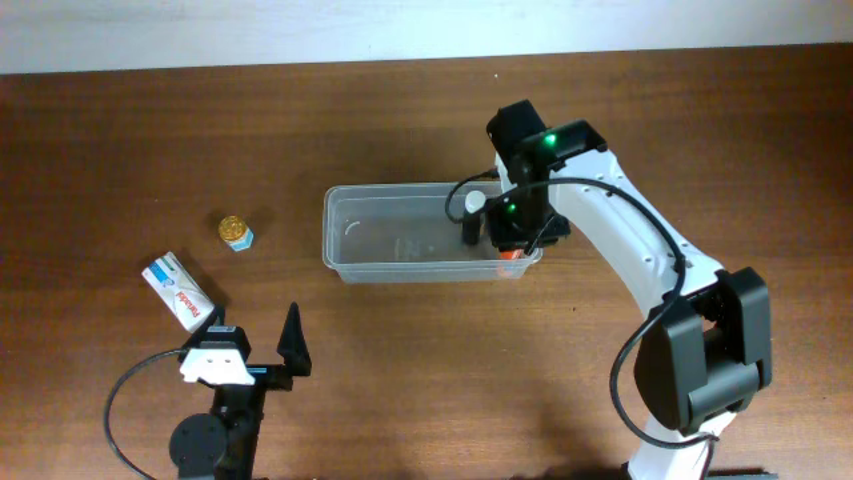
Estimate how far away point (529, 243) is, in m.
0.769
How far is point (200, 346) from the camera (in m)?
0.726
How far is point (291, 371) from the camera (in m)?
0.736
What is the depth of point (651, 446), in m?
0.618
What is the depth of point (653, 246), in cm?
50.8
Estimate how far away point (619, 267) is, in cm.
54.6
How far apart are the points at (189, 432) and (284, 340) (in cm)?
14.6
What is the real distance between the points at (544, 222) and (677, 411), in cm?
29.3
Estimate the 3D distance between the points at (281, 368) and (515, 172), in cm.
36.4
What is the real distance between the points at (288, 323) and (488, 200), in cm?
29.1
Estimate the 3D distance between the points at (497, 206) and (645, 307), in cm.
30.1
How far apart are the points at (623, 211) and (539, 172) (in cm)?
10.7
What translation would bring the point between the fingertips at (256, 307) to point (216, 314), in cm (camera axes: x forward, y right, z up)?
-0.4, -4.9, -0.8
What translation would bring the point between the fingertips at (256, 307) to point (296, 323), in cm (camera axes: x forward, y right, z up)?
-1.4, 5.3, -1.8
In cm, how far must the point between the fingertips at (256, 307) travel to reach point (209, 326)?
5.9
